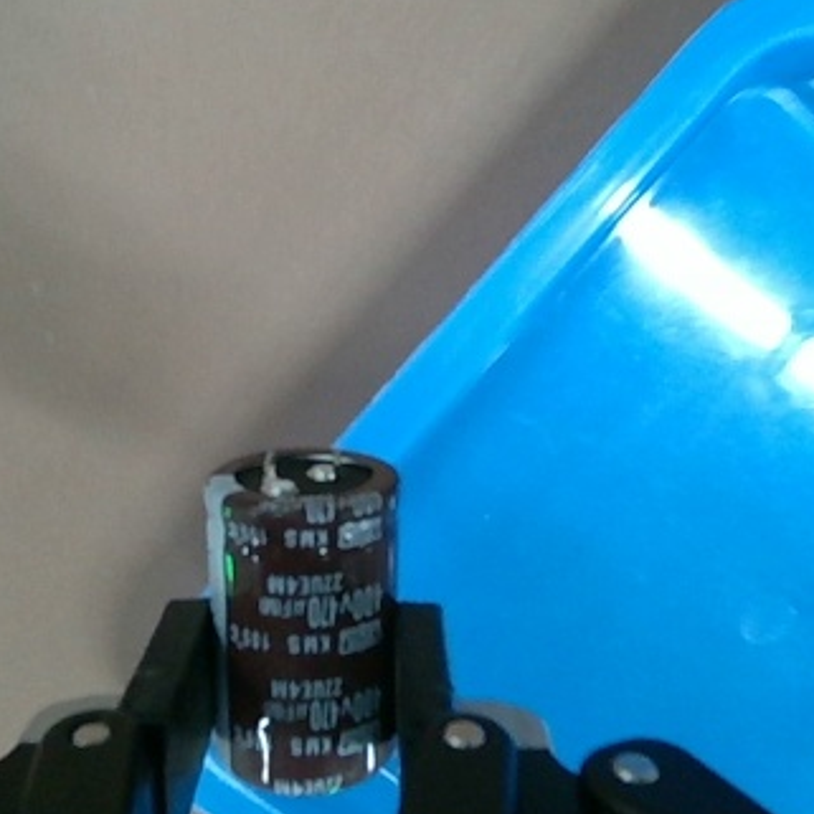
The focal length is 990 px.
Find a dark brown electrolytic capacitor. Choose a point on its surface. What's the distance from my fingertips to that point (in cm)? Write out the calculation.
Where the fingertips would meet: at (301, 694), depth ≈ 16.4 cm
Dark brown electrolytic capacitor: at (300, 592), depth ≈ 14.3 cm
Ahead = object depth − fingertip depth = 14.3 − 16.4 = -2.1 cm
Right of the fingertips ≈ 0.1 cm
Down from the fingertips ≈ -2.3 cm
Straight-line distance = √(ahead² + right² + down²) = √((-2.1)² + 0.1² + (-2.3)²) = 3.1 cm
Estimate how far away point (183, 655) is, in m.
0.142
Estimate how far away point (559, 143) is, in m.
0.251
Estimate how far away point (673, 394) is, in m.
0.263
